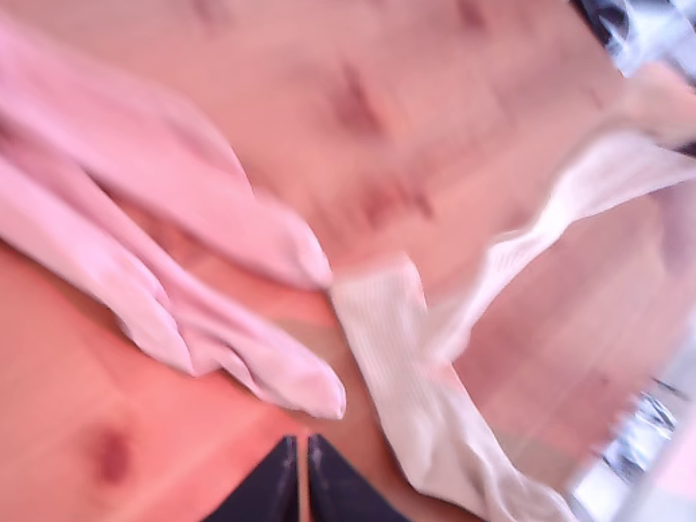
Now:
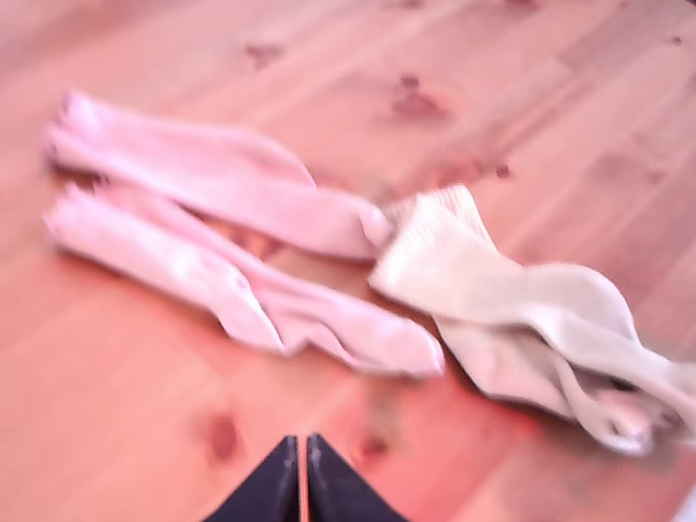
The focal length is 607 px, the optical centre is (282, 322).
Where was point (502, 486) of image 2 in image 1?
out of view
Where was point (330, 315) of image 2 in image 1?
[244, 343]
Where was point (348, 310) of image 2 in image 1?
[262, 340]
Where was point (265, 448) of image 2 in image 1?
[158, 472]
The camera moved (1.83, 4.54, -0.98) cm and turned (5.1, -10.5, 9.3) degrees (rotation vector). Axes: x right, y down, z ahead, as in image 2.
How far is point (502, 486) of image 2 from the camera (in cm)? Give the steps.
In image 1: out of view, so can't triangulate
Depth by eye ≈ 33.9 cm
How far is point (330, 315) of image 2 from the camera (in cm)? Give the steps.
In image 1: (244, 343)
Lens distortion: small
With the camera's turn undone = (244, 343) rotated by (-5.1, 10.5, -9.3) degrees = (364, 394)
Shift in y = 394 - 315 = 79 px
Pixels from centre = 394 - 322 = 72 px
Depth = (focal length · move down - pixels from centre · move ahead) / shift = (607 · 4.54 - 72 · (-0.98)) / 79 = (2755.78 - (-70.56)) / 79 = 2826.34 / 79 = 35.8 cm
